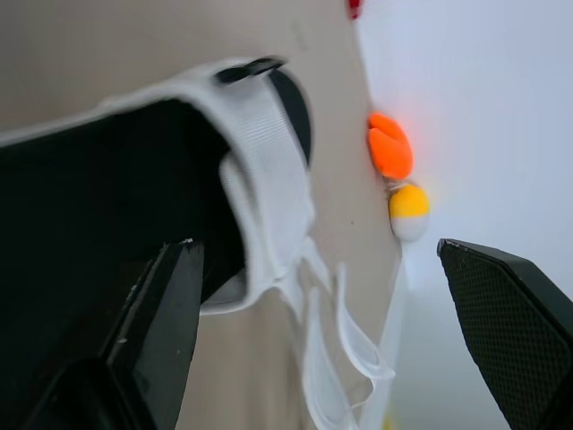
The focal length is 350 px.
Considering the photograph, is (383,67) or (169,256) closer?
(169,256)

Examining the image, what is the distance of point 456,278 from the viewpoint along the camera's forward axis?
9.6 centimetres

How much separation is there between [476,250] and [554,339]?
2.9cm

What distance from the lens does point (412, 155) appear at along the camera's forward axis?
1.852 ft

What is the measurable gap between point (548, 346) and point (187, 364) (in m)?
0.074

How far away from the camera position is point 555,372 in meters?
0.060

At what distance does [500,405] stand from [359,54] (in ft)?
1.843

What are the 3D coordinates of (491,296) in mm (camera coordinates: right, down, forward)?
(45, 17, 77)

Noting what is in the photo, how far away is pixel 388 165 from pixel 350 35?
20.1 cm

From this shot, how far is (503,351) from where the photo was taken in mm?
73

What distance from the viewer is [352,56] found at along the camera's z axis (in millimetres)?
512

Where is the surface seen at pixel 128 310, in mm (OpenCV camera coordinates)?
(-28, 16, 62)

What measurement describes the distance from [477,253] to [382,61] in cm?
53.7

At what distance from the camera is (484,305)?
0.080 meters

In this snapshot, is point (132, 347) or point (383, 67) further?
point (383, 67)

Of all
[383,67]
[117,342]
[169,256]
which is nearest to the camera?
[117,342]

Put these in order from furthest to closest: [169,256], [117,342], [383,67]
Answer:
[383,67] → [169,256] → [117,342]

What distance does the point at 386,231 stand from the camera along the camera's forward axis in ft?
1.869

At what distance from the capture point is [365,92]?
0.552m

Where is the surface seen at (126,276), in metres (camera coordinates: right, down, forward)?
(-0.032, 0.012, 0.069)

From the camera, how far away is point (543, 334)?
6.1cm

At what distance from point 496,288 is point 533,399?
21 millimetres
